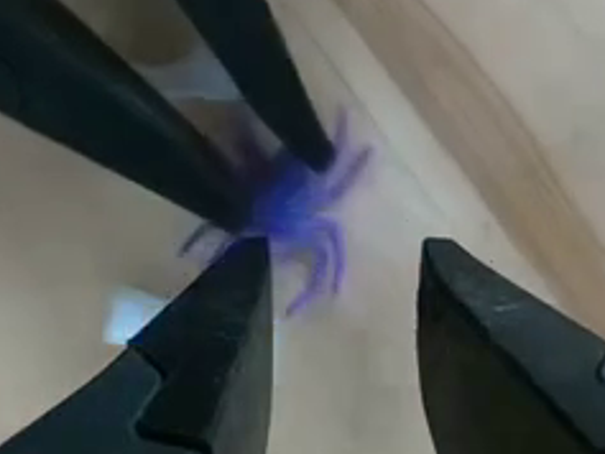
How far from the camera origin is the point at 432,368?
9.8cm

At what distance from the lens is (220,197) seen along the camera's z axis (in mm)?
117

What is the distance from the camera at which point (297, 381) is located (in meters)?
0.130

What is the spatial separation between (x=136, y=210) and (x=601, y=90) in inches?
2.94

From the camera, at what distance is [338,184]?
0.423 ft

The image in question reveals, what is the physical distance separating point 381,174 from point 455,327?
4.3 centimetres

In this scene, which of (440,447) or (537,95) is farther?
(537,95)

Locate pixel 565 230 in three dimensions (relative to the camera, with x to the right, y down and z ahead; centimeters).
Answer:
(3.7, 0.0, 12.0)

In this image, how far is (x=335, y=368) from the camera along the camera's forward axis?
0.129 m

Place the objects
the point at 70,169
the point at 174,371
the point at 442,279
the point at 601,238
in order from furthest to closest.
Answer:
the point at 70,169
the point at 601,238
the point at 442,279
the point at 174,371

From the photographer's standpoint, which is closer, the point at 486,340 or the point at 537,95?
the point at 486,340

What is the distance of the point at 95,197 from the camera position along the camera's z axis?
0.459 ft

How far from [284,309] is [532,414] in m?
0.062

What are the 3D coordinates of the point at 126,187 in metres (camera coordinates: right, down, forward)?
(-0.029, -0.007, 0.138)

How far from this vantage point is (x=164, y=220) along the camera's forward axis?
0.447ft

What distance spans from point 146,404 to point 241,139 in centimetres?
7.2

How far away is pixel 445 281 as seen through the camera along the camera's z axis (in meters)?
0.093

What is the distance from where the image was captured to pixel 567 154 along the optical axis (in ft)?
0.393

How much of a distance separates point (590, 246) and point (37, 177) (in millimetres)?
91

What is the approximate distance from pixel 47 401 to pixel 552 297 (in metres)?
0.083

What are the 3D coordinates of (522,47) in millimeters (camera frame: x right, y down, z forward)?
(32, -27, 122)

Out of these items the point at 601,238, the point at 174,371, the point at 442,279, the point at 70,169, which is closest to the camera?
the point at 174,371

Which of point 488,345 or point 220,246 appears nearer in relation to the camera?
point 488,345
